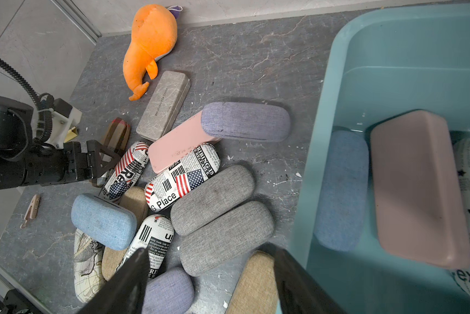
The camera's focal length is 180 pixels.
(1) Lateral alignment with the pink case at x=421, y=222: which direction should the gripper move?
Solution: right
(2) which way vertically in the image should the gripper go to back away from the teal tub at x=408, y=55, down or up?
Solution: down
(3) In the image, going from the pink case at x=421, y=222 to the teal tub at x=408, y=55, is the direction up or down?
Solution: up
(4) Based on the image, should the gripper go left or right to retreat from the teal tub at x=408, y=55?
Solution: left
(5) Does the gripper overshoot the teal tub at x=408, y=55 with its fingertips when it advances 3.3 inches in its pointing direction? (Y/N)
Solution: N
(6) Would the fingertips go beyond being level with the pink case at x=421, y=222 if the gripper moved 4 inches the way it points? (Y/N)
Solution: Y
